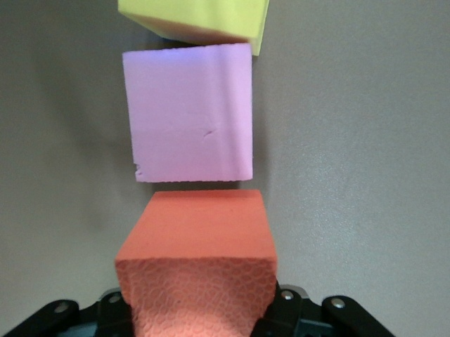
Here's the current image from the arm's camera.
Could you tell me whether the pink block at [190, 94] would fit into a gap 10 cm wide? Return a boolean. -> true
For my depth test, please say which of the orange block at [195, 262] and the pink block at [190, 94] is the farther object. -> the pink block
